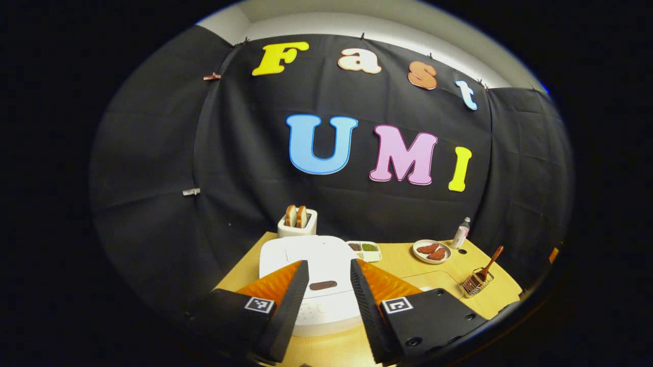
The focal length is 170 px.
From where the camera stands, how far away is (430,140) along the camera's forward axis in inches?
26.89

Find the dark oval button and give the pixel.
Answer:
(323, 285)

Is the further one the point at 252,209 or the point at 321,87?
the point at 252,209

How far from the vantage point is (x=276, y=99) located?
667 mm

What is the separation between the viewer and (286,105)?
680 mm

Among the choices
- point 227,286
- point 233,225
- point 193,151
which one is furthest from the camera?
point 233,225

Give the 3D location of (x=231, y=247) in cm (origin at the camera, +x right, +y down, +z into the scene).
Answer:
(-57.6, 41.1, 79.4)

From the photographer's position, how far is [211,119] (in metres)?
0.625

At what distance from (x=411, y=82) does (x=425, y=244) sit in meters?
0.975

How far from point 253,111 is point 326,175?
530mm

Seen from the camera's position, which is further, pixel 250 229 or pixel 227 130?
pixel 250 229

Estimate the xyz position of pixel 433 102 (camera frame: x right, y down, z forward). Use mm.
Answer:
(577, -527, 625)

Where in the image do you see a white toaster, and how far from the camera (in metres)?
(297, 232), 0.558 metres

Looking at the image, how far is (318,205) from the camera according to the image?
0.777 metres

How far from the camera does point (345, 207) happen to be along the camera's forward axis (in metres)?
0.776

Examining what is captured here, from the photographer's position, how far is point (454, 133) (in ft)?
2.123

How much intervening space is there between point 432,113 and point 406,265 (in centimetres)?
84.7

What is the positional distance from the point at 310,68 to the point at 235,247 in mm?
1221

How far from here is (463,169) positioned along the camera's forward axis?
687mm
